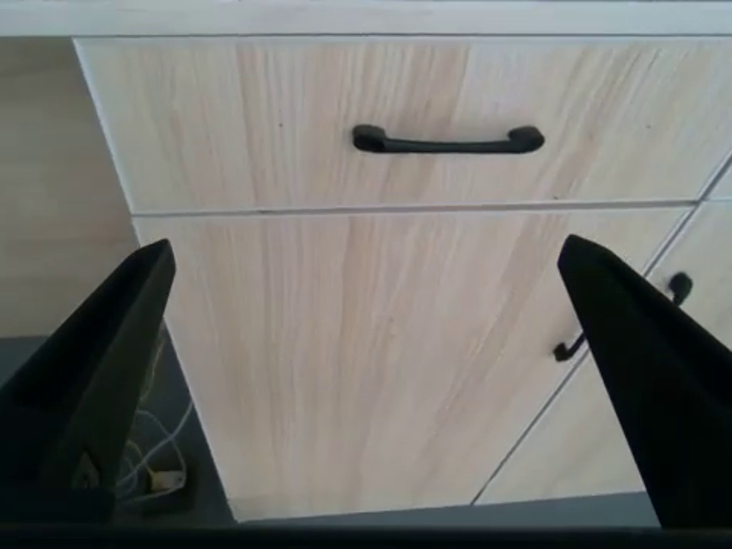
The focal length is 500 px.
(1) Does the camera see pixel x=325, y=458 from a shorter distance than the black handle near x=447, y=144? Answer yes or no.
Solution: No.
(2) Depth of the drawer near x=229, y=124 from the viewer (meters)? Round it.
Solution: 0.32 metres.
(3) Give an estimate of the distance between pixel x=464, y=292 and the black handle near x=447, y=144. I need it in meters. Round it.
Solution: ~0.18 metres
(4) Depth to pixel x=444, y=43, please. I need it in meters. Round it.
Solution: Pixel x=444, y=43 sits about 0.30 metres away.
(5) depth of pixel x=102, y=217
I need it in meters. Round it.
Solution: About 1.02 metres.
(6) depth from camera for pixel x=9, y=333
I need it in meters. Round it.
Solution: Close to 1.27 metres.
